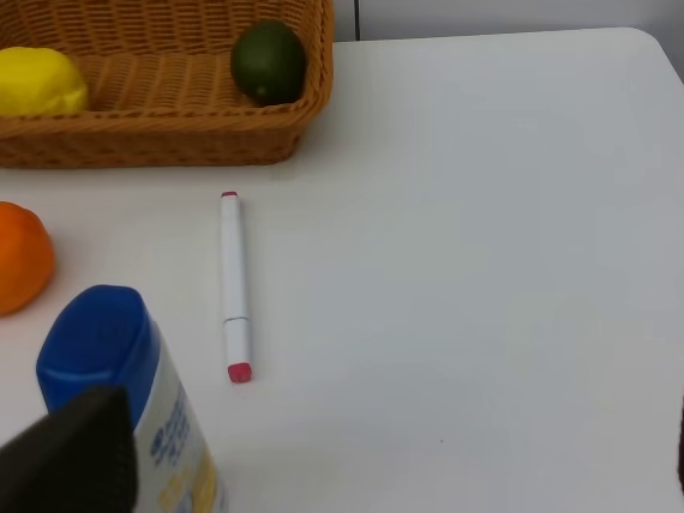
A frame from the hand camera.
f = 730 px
Suppose a tracker confused the two and placed the pen at [233, 248] at the orange at [28, 260]'s location. In the image, is its error toward the right or left?
Left
If you flipped this picture across its vertical axis, on which side of the orange at [28, 260] would the pen at [233, 248] be: left or right?
Left
Suppose the image is mirrored so that its top and bottom trade places. Is the white blue-capped bottle at [105, 339] then on the right or left side?
Left
